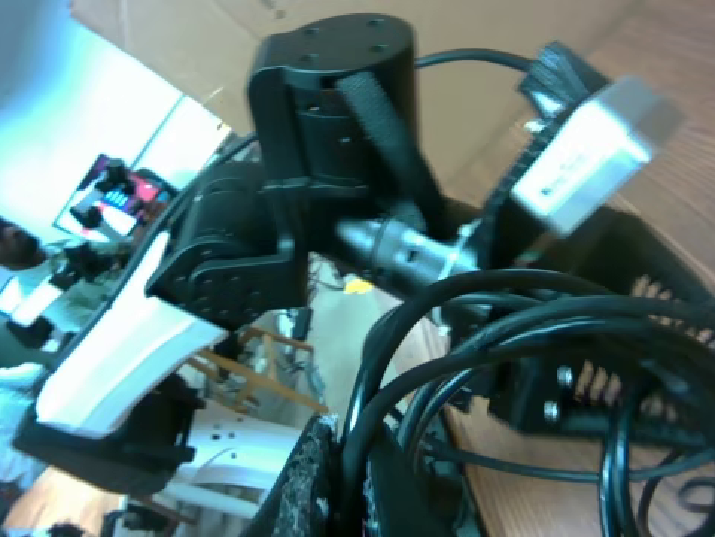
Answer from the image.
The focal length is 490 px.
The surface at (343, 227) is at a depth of 237 mm.
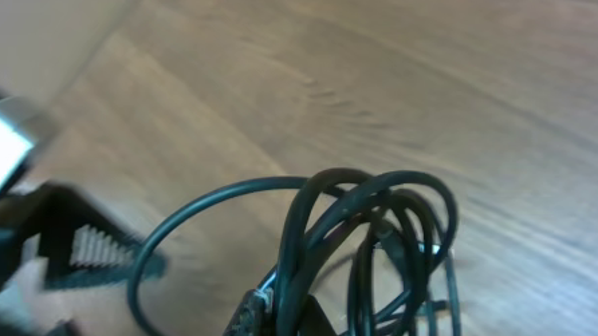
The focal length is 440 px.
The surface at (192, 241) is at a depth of 588 mm.
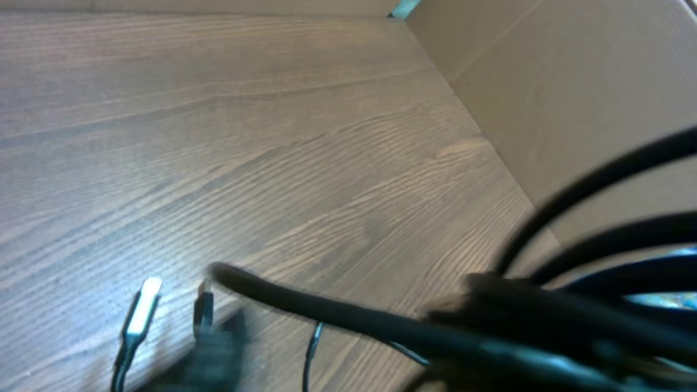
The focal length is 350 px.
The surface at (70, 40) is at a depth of 425 mm.
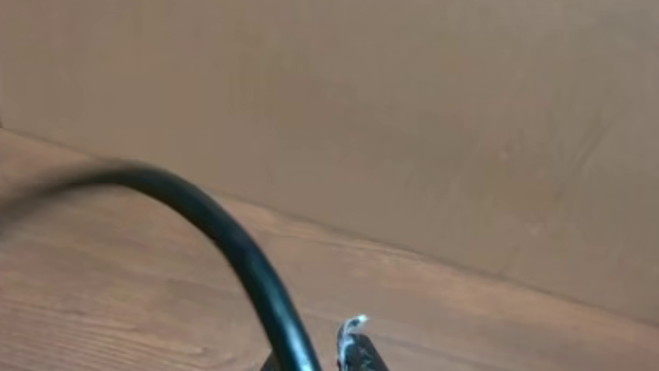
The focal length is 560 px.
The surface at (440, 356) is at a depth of 755 mm.
